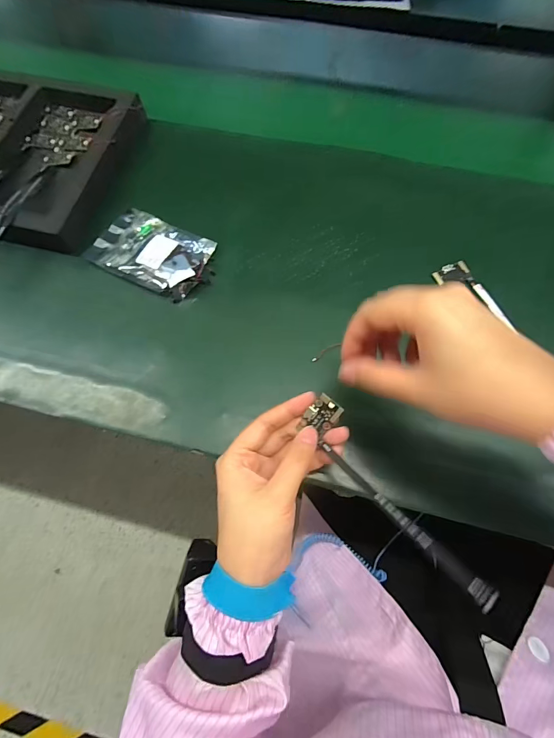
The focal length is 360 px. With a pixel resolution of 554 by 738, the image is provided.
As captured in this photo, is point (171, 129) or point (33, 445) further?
point (33, 445)

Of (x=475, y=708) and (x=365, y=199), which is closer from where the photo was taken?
(x=475, y=708)

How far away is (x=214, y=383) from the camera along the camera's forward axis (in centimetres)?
34.3

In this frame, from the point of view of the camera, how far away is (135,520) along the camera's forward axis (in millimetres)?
966

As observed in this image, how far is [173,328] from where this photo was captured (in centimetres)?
35.8

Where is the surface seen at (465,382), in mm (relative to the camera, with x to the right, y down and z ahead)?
(97, 7, 183)

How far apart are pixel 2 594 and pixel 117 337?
3.232 ft

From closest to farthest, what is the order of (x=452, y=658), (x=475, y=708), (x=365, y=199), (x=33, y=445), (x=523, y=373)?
(x=523, y=373) → (x=475, y=708) → (x=452, y=658) → (x=365, y=199) → (x=33, y=445)

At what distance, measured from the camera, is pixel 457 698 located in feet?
0.930

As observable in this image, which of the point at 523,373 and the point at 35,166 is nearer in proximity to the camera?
the point at 523,373

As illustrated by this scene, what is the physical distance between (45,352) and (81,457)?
0.810 meters

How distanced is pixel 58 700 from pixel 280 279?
107.3 cm

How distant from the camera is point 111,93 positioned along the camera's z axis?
1.452 feet

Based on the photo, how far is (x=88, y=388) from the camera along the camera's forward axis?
1.101 ft

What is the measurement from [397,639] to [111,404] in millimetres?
349

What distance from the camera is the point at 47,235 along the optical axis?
36.3 centimetres

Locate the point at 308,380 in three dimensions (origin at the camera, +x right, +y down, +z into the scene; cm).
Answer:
(3.1, 1.1, 34.7)

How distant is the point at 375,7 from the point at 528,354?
0.717 metres

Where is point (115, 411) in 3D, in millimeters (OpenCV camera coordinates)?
(-145, 38, 322)

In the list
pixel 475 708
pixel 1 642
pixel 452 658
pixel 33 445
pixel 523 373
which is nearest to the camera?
pixel 523 373

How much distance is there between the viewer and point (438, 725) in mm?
230

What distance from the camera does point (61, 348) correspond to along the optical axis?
0.351 meters

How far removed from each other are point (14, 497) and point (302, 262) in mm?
1088
